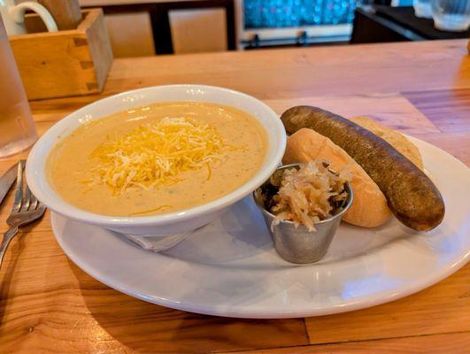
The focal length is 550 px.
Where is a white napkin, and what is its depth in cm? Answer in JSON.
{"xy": [157, 241], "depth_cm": 42.1}
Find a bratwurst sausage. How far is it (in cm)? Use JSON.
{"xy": [378, 166], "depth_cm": 46.3}
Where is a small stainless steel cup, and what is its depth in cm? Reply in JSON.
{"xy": [300, 234], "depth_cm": 40.2}
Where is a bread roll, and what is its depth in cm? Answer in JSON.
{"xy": [339, 159], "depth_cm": 47.8}
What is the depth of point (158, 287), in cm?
39.1
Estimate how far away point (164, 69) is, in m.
0.84
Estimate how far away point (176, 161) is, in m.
0.45
